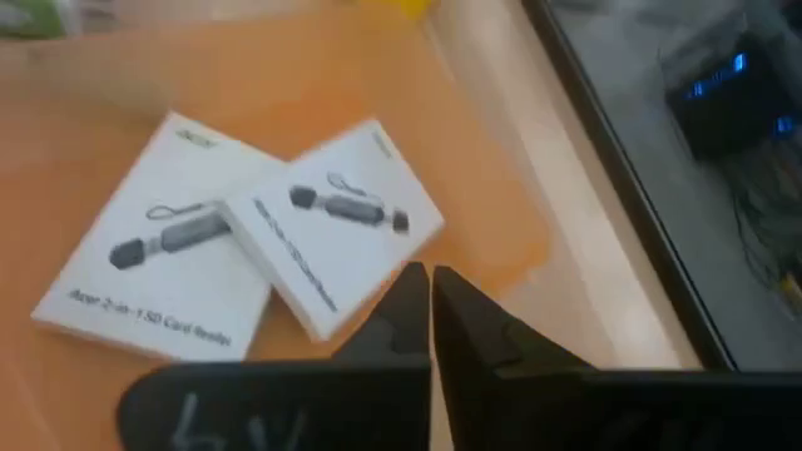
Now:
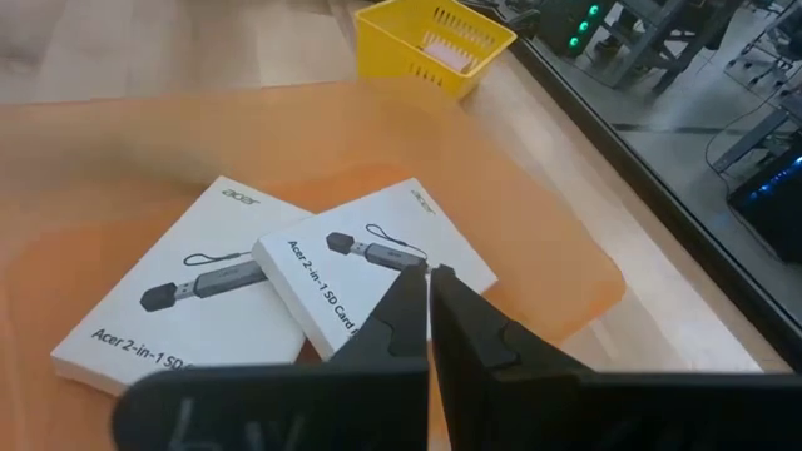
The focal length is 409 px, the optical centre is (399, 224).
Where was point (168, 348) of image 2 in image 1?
[146, 304]
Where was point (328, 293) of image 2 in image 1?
[293, 250]
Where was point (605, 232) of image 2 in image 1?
[546, 168]
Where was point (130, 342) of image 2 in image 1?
[108, 301]
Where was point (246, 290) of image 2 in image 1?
[211, 243]
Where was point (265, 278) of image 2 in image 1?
[228, 231]
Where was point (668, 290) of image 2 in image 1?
[586, 225]
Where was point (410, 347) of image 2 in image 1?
on the gripper
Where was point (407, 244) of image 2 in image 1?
[366, 193]
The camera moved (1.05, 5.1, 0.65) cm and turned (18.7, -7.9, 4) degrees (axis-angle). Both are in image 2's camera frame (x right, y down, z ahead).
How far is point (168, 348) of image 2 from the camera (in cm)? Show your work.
Same point in image 1: (146, 304)
Lens distortion: small
Corrected for the turn = (146, 304) rotated by (-18.7, 7.9, -4) degrees = (203, 463)
Shift in y = 463 - 348 = 115 px
Pixels from centre = 463 - 224 = 239 px
Depth = (focal length * move down - pixels from centre * move ahead) / shift = (409 * 5.1 - 239 * 0.65) / 115 = (2085.9 - 155.35) / 115 = 1930.55 / 115 = 16.8 cm
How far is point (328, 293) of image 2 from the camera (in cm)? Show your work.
Same point in image 1: (293, 250)
Lens distortion: small
Corrected for the turn = (293, 250) rotated by (-18.7, 7.9, -4) degrees = (353, 396)
Shift in y = 396 - 293 = 103 px
Pixels from centre = 396 - 224 = 172 px
Depth = (focal length * move down - pixels from centre * move ahead) / shift = (409 * 5.1 - 172 * 0.65) / 103 = (2085.9 - 111.8) / 103 = 1974.1 / 103 = 19.2 cm
